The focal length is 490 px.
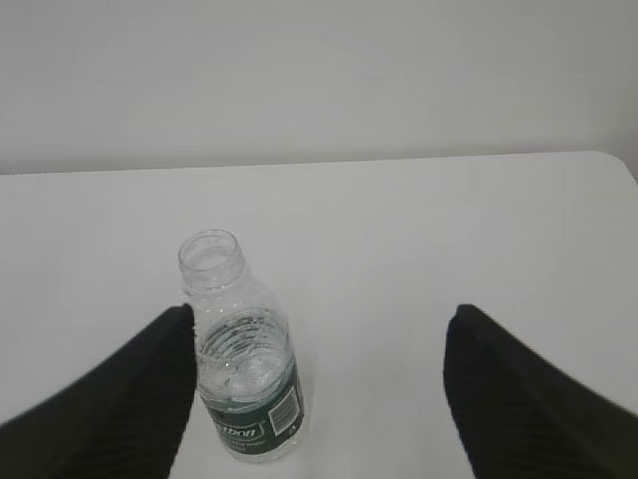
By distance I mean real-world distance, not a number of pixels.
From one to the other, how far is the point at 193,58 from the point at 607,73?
0.42 meters

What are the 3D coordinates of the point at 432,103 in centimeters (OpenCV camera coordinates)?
(12.0, -12.8, 53.2)

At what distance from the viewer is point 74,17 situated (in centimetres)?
47.7

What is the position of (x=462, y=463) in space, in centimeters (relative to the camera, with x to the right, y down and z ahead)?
(8.9, 15.3, 31.1)

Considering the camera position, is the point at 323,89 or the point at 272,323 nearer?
the point at 272,323

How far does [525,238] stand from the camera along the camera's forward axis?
45.2cm

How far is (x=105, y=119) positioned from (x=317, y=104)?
244mm

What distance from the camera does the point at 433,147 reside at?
57.3cm

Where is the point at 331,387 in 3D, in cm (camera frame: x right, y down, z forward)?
(0.7, 12.2, 36.0)

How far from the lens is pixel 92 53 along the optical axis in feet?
1.66

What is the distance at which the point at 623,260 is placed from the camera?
0.42 meters

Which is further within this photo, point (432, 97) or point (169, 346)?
point (432, 97)

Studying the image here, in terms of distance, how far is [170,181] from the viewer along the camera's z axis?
57.0cm

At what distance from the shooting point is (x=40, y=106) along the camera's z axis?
1.817ft

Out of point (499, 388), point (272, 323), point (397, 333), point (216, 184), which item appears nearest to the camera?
point (499, 388)

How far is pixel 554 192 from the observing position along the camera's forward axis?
0.50 m

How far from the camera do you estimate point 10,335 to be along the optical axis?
0.42 m

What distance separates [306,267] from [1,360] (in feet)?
0.86

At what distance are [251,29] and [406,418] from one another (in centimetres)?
37.3

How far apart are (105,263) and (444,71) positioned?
38.9cm

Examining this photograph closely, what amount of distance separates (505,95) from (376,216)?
191mm

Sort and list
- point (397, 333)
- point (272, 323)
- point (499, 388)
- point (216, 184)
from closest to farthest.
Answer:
1. point (499, 388)
2. point (272, 323)
3. point (397, 333)
4. point (216, 184)
